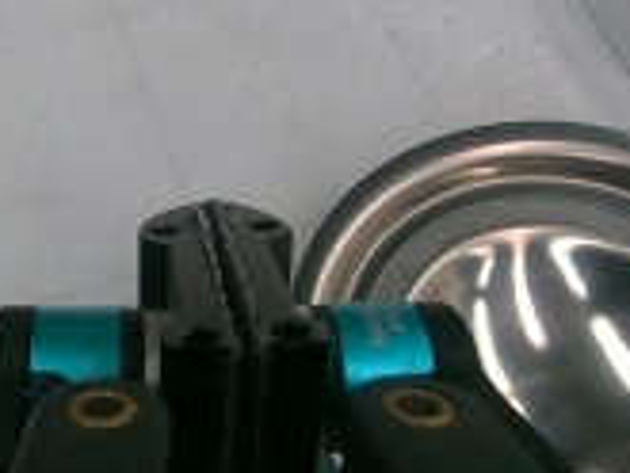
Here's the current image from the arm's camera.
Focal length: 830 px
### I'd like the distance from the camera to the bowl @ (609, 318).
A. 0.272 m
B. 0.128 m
B

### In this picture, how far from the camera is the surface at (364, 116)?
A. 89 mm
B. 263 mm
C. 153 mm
C

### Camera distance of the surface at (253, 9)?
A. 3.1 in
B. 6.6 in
B

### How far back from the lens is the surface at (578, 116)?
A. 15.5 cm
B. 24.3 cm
A

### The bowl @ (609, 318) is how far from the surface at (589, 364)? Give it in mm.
7 mm

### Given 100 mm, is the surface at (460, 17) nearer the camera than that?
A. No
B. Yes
A

